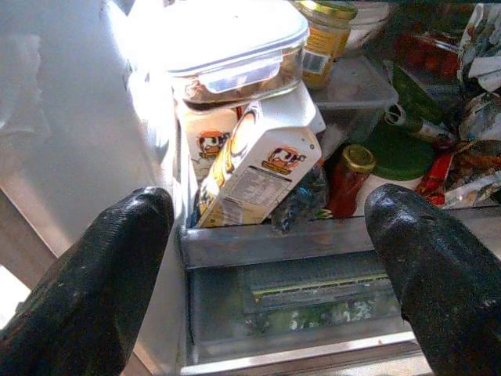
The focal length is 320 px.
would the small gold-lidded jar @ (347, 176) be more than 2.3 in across Nope
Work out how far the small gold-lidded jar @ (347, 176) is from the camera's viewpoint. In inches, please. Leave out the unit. 14.4
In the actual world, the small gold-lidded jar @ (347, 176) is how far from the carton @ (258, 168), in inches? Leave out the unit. 4.4
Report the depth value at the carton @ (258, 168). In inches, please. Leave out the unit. 12.6
